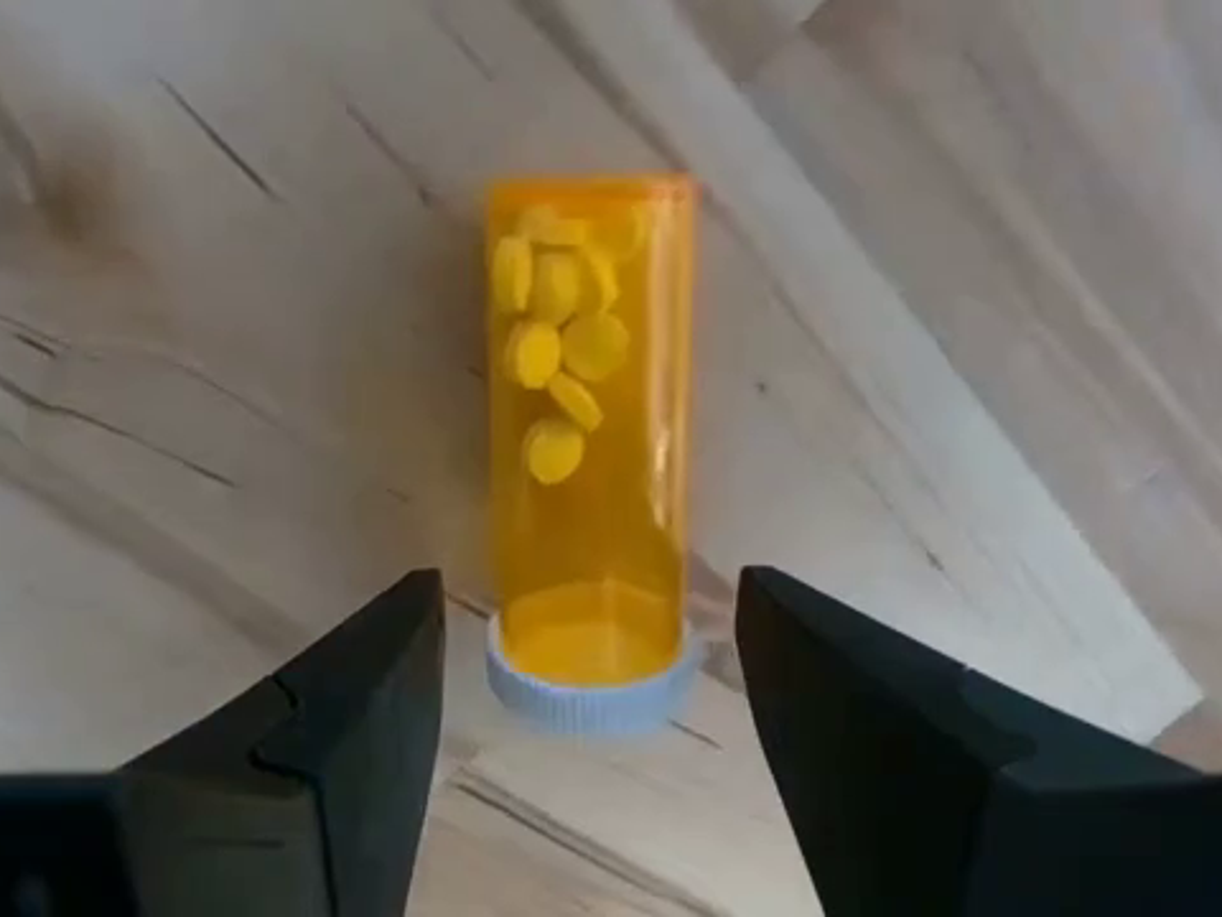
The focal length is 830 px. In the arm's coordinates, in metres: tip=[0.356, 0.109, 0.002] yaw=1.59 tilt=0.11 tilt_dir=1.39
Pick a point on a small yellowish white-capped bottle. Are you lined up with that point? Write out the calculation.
Small yellowish white-capped bottle: at (591, 658)
Going straight down, the gripper lands at: (602, 600)
Error right in the picture ≈ -0.002 m
Error up in the picture ≈ -0.005 m
Picture right, in the arm's axes = (cos(yaw), sin(yaw)) = (cos(1.59), sin(1.59)) = (-0.019, 1.000)
Picture up, in the arm's axes = (-sin(yaw), cos(yaw)) = (-1.000, -0.019)
Move = error right · picture right + error up · picture up = -0.002 · (-0.019, 1.000) + (-0.005) · (-1.000, -0.019) = (0.005, -0.002) m
New position = tip + move = (0.356, 0.109) + (0.005, -0.002) = (0.361, 0.107) m
Length of the move = √(0.005² + (-0.002)²) = 0.005 m
Lined up (within 0.02 m)? 0.005 < 0.02, so yes
